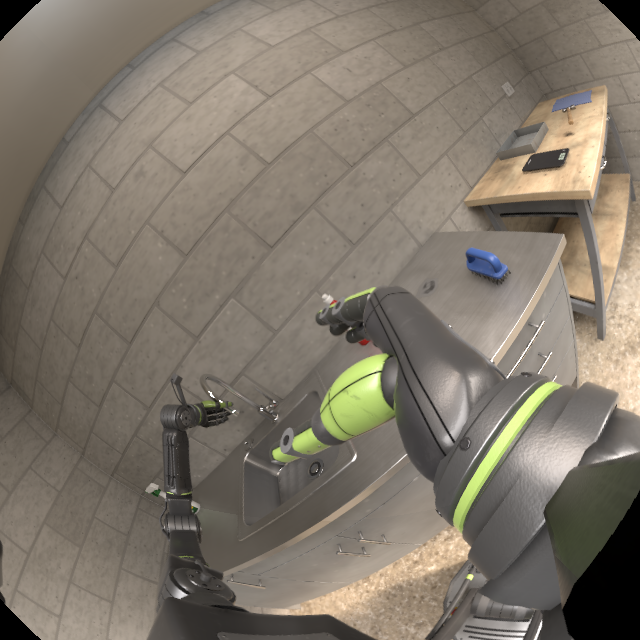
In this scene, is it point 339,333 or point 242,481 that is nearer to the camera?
point 339,333

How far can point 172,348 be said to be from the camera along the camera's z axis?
904 millimetres

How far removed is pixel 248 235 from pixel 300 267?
226 mm

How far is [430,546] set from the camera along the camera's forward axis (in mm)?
831

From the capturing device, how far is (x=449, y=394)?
6.9cm

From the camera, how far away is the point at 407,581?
29.10 inches

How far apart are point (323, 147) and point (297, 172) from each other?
150mm

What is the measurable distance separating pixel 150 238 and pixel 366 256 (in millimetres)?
842

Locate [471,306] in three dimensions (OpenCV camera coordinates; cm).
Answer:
(39.6, -3.5, 58.7)

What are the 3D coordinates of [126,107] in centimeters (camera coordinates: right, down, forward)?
(-80.7, -88.6, 57.5)

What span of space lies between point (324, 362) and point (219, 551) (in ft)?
2.835

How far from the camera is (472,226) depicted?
3.423ft

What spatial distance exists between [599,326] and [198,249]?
73.10 inches

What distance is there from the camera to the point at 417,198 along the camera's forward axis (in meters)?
0.953

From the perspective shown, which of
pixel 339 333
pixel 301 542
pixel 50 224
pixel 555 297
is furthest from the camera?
pixel 50 224

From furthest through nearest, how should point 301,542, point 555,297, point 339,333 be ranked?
point 301,542 → point 555,297 → point 339,333

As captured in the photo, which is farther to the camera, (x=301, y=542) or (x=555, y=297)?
(x=301, y=542)

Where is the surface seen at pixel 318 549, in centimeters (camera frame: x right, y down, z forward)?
(-0.5, 73.9, 59.0)

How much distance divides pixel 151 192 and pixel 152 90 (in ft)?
1.642

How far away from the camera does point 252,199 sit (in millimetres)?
828

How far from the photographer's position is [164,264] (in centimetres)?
81.7

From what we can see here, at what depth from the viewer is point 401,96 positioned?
0.804m

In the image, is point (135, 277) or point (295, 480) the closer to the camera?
point (135, 277)
